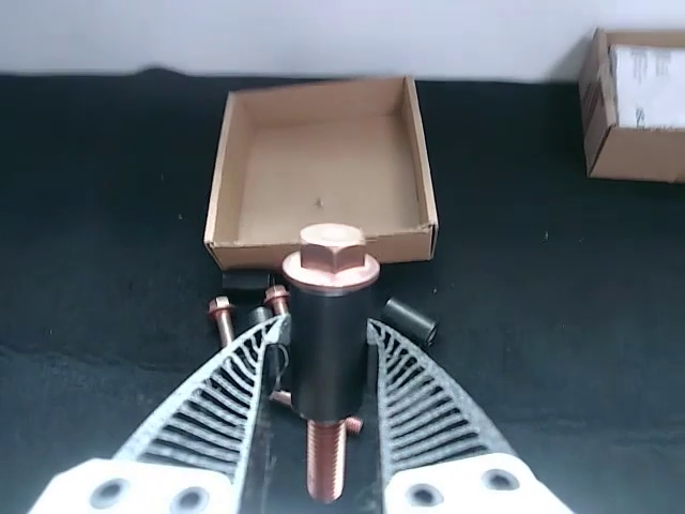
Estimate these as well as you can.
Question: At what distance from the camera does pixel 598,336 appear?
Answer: 30.8 cm

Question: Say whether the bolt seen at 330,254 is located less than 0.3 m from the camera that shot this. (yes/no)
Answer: yes

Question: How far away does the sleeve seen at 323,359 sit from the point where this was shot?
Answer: 11.8 cm

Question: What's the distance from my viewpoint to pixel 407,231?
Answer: 32.3 cm

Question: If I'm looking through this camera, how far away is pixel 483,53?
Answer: 42.2 cm

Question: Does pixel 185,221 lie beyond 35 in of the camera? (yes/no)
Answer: no

